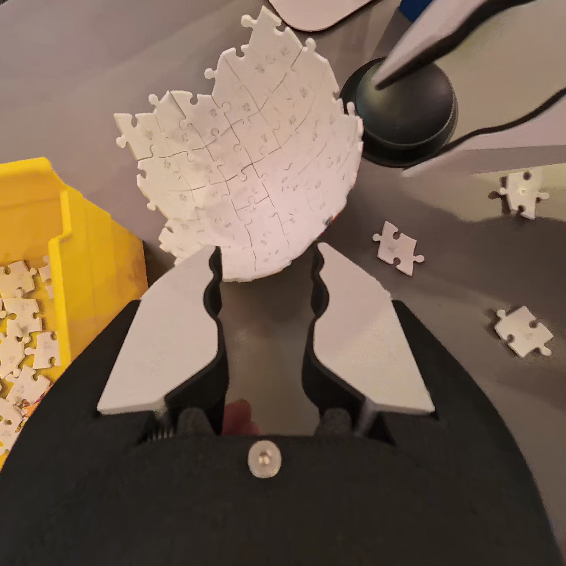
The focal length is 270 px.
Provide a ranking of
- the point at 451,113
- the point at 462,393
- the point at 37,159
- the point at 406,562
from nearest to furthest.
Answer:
1. the point at 406,562
2. the point at 462,393
3. the point at 37,159
4. the point at 451,113

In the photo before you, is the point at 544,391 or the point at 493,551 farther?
the point at 544,391

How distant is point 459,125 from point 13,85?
369 mm

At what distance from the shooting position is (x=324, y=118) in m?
0.15

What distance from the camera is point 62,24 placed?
0.21 meters

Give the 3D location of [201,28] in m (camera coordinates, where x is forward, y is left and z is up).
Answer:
(0.216, 0.070, 0.215)

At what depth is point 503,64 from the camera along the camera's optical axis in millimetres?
218

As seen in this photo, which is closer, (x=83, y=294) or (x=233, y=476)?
(x=233, y=476)

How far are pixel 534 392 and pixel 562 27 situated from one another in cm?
28.1

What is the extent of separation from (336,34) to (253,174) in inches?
5.96

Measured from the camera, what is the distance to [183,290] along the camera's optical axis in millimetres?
94

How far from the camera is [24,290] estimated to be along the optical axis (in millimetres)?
198

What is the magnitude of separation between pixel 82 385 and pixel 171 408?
0.02 metres

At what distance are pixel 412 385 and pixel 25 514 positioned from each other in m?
0.08

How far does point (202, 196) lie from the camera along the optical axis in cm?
17.5

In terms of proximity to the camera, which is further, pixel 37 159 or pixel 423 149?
pixel 423 149

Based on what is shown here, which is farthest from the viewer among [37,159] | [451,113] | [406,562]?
[451,113]

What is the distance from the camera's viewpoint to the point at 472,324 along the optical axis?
0.21 m

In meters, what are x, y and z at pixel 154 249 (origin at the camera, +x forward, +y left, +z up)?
(0.207, 0.101, 0.027)

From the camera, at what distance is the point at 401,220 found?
0.21 m

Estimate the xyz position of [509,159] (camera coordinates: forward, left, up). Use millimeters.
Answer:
(95, -76, 42)

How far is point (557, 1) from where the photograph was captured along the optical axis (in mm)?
220

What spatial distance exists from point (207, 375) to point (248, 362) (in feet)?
0.46
